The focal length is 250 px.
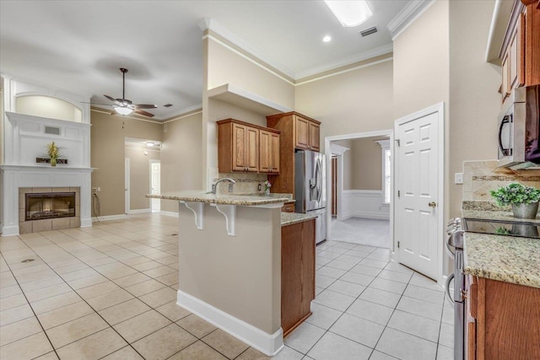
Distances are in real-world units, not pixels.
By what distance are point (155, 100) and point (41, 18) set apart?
11.7 feet

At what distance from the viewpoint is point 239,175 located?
14.9 feet

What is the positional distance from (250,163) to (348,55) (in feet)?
9.63

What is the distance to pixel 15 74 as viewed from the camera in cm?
543

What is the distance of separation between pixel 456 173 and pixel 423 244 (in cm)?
102

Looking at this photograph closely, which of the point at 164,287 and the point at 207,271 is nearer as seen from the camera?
the point at 207,271

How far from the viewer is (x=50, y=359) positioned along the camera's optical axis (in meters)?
1.74

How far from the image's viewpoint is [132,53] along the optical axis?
4547mm

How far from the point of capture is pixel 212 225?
2.16 meters

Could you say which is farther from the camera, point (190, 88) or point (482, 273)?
point (190, 88)

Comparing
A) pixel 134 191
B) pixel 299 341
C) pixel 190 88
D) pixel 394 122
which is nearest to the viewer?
pixel 299 341

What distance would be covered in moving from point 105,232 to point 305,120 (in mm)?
5333

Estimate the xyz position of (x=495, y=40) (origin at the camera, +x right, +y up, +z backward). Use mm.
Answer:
(1993, 1237, -2184)

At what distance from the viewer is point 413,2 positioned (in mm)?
3352

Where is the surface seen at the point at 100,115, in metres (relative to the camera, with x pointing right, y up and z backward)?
(-5.04, 1.94, -7.37)

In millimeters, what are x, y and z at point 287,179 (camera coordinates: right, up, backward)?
(338, 16, -4828)

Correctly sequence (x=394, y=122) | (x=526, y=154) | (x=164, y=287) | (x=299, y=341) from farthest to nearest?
(x=394, y=122)
(x=164, y=287)
(x=299, y=341)
(x=526, y=154)

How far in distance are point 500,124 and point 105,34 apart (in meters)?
5.24

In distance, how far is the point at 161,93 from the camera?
6578 millimetres

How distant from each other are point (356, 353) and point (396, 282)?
159 cm

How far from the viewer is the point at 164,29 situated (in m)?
3.88

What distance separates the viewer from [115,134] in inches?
303

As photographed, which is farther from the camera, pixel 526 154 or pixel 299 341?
pixel 299 341
